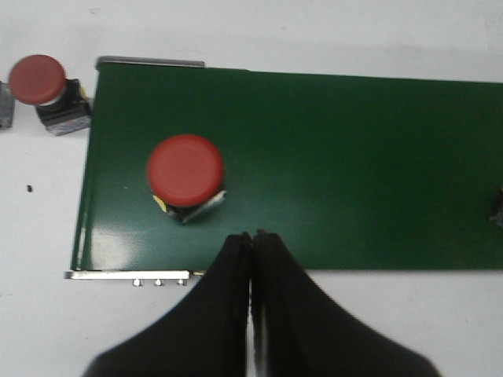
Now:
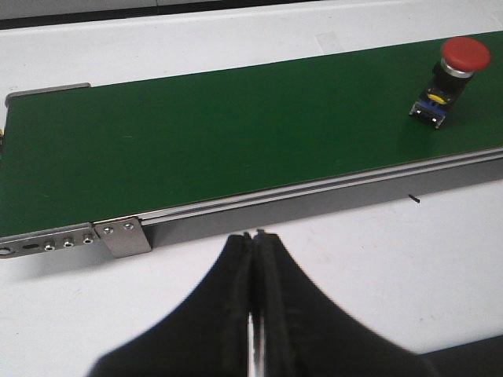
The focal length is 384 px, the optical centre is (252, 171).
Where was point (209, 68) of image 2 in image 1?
[338, 35]
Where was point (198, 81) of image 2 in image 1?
[339, 89]
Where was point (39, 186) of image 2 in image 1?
[133, 206]
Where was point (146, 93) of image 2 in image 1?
[271, 93]
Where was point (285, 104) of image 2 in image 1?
[444, 153]
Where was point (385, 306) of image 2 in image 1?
out of view
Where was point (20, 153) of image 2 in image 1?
[111, 151]
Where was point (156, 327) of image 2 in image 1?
on the gripper
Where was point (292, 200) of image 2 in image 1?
hidden
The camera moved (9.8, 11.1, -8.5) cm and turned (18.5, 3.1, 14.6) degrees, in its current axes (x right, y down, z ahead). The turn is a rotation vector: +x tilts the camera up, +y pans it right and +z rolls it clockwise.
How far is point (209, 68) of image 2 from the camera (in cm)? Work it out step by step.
Match in image 1: (338, 35)
Lens distortion: small
Without the rotation = (338, 35) rotated by (-18.5, -3.1, -14.6) degrees = (293, 150)
Disparity in x = 293 - 209 = 84 px
Pixels from centre = 293 - 252 = 41 px
Depth = (focal length * move right - pixels from centre * move ahead) / disparity = (384 * 9.8 - 41 * (-8.5)) / 84 = (3763.2 - (-348.5)) / 84 = 4111.7 / 84 = 48.9 cm
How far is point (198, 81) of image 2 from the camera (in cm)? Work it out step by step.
Match in image 1: (339, 89)
Lens distortion: small
Without the rotation = (339, 89) rotated by (-18.5, -3.1, -14.6) degrees = (309, 197)
Disparity in y = 197 - 81 = 116 px
Pixels from centre = 197 - 171 = 26 px
Depth = (focal length * move down - pixels from centre * move ahead) / disparity = (384 * 11.1 - 26 * (-8.5)) / 116 = (4262.4 - (-221)) / 116 = 4483.4 / 116 = 38.6 cm
